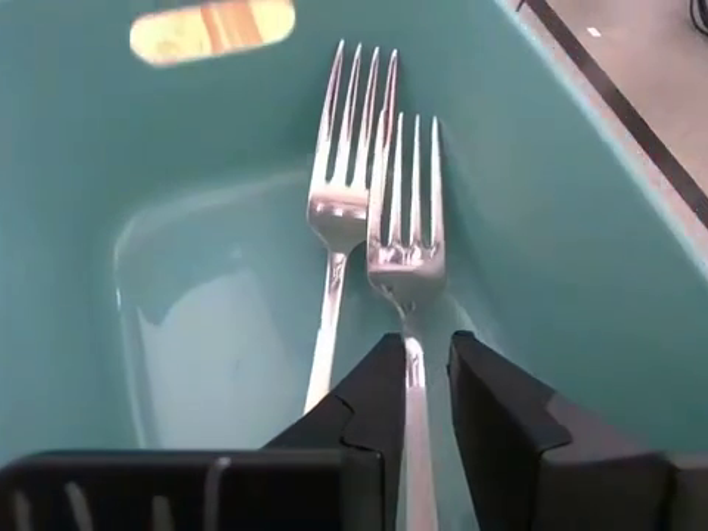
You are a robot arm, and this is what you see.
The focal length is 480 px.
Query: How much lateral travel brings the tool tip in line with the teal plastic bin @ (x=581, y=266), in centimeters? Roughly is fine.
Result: Right by 4 cm
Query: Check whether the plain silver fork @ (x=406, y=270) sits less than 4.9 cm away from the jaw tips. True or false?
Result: True
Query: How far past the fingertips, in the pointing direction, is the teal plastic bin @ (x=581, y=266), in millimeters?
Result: 16 mm
